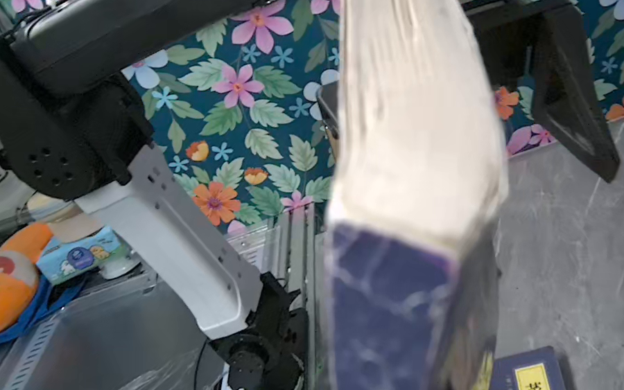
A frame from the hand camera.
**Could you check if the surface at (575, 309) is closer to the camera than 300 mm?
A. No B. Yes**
A. No

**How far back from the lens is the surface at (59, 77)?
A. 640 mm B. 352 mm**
B. 352 mm

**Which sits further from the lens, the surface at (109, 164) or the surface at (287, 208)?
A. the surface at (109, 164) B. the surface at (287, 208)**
B. the surface at (287, 208)

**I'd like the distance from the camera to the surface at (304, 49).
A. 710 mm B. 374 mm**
A. 710 mm

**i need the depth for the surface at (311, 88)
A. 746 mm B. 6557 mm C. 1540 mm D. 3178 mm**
A. 746 mm

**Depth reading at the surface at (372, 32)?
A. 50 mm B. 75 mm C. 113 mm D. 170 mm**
B. 75 mm

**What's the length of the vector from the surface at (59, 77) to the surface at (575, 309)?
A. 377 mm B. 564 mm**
B. 564 mm

